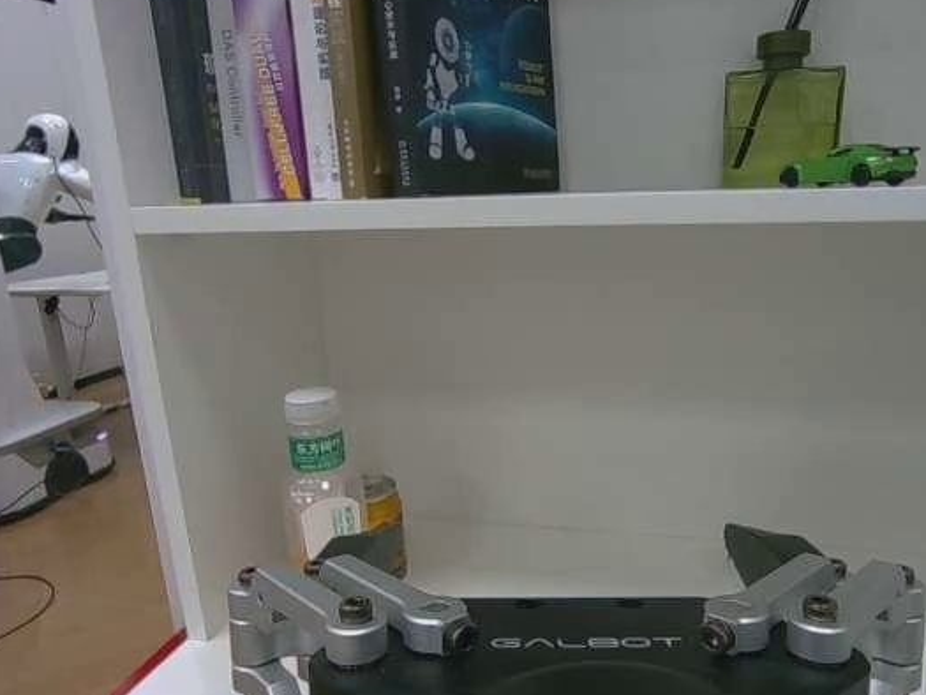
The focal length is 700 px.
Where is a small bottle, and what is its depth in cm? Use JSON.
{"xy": [785, 103], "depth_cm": 54.7}
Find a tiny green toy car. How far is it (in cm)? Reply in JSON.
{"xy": [852, 164], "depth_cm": 40.0}
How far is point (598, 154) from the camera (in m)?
0.619
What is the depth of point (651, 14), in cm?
58.0
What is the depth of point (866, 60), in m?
0.558
